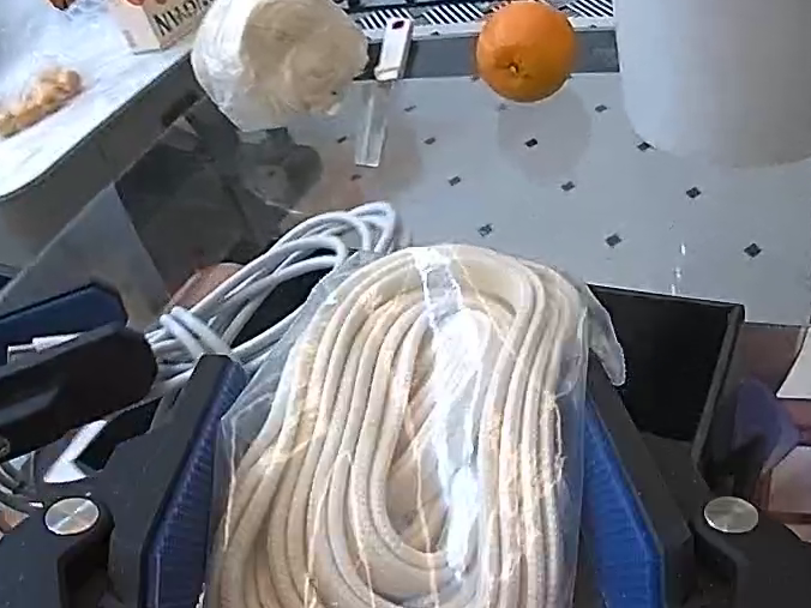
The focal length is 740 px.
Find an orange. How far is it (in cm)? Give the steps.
Pixel: (528, 43)
Edge pixels: (475, 50), (577, 50)
Size in pixels = 577 − 475 = 102 px
Real size ≈ 6.4 cm
Distance = focal length × real size ÷ size in pixels = 740 × 6.4 ÷ 102 = 46.4 cm
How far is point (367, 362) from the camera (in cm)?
11.4
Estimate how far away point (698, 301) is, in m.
0.197
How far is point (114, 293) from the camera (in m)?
0.170
